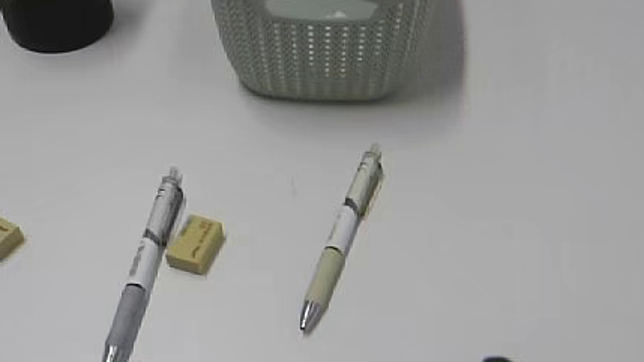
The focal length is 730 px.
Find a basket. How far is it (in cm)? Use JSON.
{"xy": [323, 15], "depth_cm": 46.6}
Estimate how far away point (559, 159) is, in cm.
47.0
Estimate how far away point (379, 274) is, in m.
0.415
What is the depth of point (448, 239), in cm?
43.0
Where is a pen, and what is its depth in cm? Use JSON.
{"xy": [370, 174], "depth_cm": 45.0}
